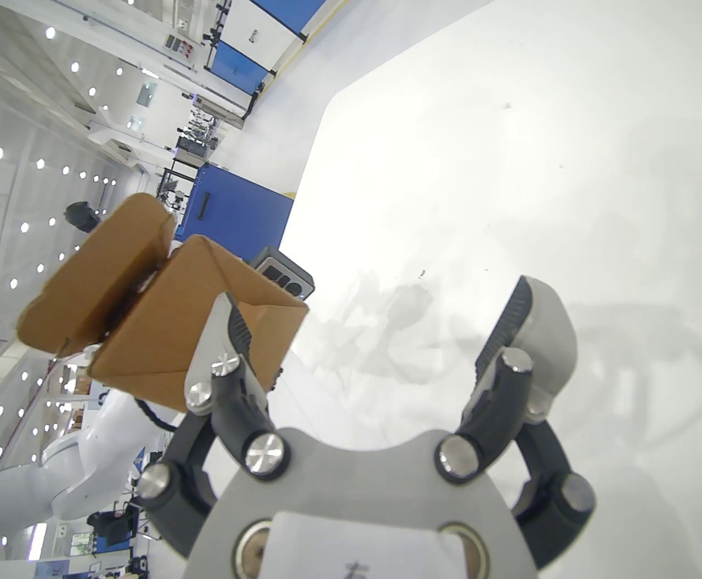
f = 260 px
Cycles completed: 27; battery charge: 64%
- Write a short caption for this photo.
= A two-fingered gripper reaches over a white surface beside an open cardboard box in a bright, spacious workspace.
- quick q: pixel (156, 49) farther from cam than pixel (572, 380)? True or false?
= True.
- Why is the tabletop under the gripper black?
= It isn't black; the tabletop is white.
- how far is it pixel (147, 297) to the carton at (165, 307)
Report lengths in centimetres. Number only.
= 1.0
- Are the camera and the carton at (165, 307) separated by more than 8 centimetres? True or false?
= True.
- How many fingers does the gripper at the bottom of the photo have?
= Two
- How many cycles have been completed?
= 27 cycles
